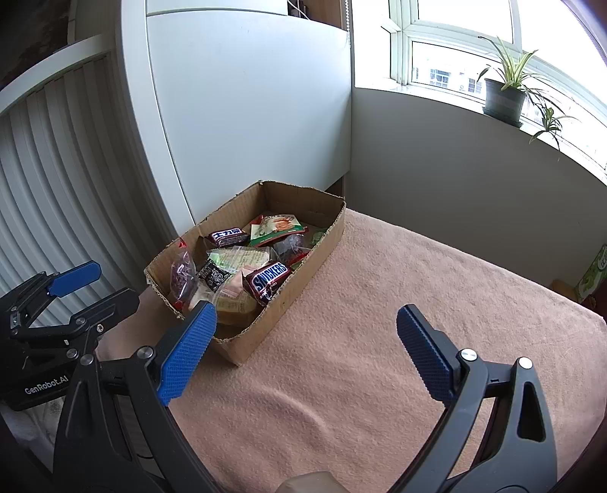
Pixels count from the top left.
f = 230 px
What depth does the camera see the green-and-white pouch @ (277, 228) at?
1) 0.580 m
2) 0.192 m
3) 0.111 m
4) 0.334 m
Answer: 4
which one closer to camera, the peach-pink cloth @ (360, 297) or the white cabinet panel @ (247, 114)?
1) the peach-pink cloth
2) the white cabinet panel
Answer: 1
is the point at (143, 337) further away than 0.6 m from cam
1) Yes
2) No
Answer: 2
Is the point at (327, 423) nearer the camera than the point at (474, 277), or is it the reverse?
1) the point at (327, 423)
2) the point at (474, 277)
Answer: 1
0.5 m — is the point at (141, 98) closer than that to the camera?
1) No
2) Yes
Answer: 2
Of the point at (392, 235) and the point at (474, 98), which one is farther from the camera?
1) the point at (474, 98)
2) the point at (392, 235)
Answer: 1
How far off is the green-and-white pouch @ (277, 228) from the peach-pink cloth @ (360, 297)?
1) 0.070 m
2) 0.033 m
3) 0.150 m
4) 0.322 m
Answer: 3
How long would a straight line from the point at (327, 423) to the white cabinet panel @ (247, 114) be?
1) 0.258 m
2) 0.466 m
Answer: 2
